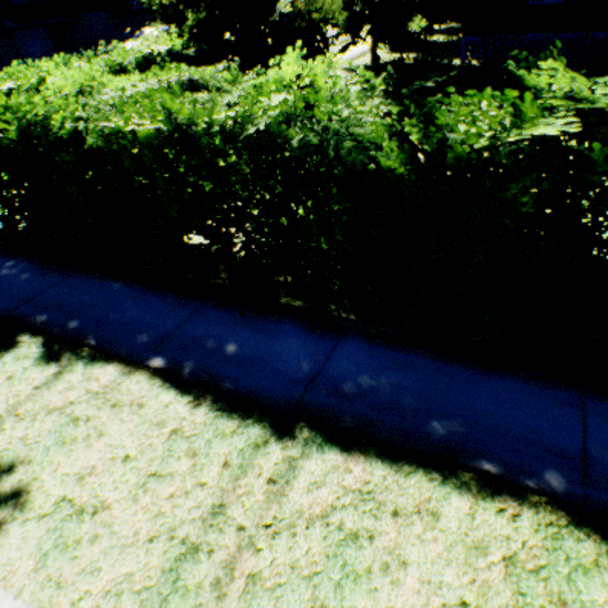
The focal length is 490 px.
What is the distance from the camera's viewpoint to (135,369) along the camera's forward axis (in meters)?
5.10

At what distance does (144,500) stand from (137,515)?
12 cm

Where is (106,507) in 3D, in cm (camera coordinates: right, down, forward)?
(-144, 145, 392)

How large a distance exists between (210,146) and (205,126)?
0.22m

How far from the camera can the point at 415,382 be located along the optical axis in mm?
4550

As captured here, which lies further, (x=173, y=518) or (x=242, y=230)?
(x=242, y=230)

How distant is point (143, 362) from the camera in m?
5.19

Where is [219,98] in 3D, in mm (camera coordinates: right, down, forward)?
(-868, -2133, 4816)

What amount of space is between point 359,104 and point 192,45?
22.4ft

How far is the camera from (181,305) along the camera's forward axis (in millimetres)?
5937

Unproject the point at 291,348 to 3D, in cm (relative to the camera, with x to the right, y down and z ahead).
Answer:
(-12, 41, 510)

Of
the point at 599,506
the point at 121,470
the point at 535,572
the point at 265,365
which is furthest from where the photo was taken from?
the point at 265,365

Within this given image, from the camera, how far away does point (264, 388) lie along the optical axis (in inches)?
185

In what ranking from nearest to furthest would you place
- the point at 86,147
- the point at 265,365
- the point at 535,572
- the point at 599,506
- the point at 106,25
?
the point at 535,572, the point at 599,506, the point at 265,365, the point at 86,147, the point at 106,25

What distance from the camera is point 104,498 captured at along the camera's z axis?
157 inches

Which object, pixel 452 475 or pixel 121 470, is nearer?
pixel 452 475

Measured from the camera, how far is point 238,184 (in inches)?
193

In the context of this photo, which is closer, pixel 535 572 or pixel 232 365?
pixel 535 572

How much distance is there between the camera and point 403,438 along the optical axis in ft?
13.4

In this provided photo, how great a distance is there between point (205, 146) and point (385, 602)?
393 centimetres

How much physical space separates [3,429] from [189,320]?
1.93 metres

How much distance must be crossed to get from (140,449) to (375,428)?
1.95 metres

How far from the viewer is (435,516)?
11.7 ft
